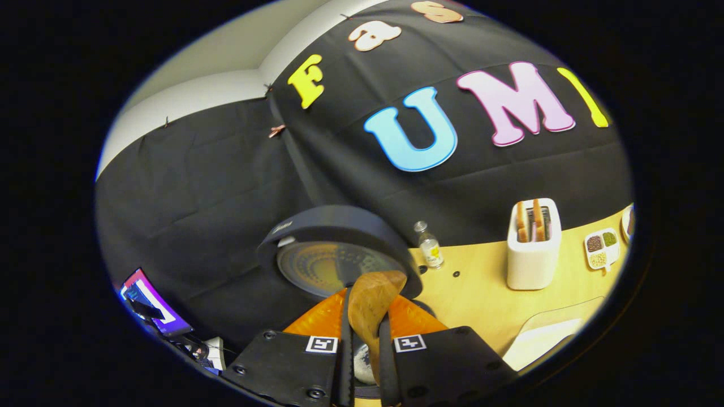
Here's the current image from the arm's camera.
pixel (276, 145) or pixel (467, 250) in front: pixel (467, 250)
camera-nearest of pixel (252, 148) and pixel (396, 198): pixel (396, 198)
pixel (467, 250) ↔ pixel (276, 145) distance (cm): 117
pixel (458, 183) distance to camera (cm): 58
